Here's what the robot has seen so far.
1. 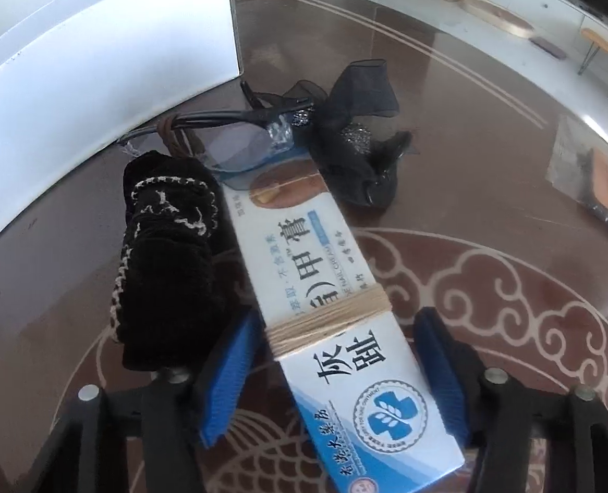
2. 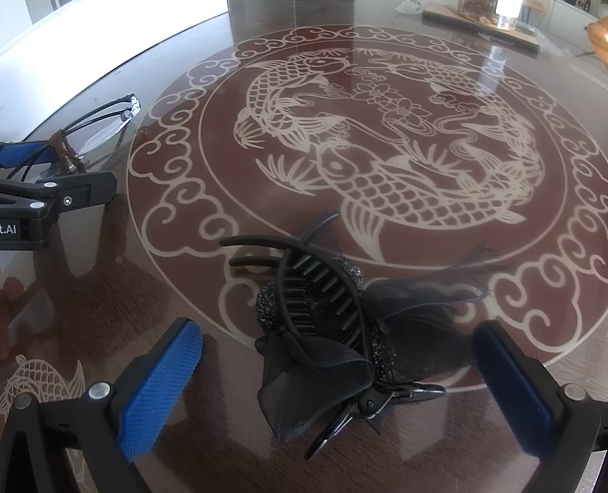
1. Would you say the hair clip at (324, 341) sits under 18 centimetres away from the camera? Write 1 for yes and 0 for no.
1
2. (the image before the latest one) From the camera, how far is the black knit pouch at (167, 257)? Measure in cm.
Approximately 10.5 centimetres.
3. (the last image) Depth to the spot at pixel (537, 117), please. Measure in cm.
Approximately 18.3 centimetres.
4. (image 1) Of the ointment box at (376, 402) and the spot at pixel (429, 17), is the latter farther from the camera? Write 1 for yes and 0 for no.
1
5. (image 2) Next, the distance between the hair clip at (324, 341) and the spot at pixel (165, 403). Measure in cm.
Approximately 5.4 centimetres.
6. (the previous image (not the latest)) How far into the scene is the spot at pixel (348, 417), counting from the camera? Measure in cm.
Approximately 9.1 centimetres.
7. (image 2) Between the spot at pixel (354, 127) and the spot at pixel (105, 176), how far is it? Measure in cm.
Approximately 14.9 centimetres.
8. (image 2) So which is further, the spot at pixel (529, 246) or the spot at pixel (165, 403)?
The spot at pixel (529, 246).
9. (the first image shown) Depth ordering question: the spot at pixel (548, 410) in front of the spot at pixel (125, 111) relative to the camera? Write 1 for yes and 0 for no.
1
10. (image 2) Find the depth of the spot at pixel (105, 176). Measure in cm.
Approximately 15.0 centimetres.
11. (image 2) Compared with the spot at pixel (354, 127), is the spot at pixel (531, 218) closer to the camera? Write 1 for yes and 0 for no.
1
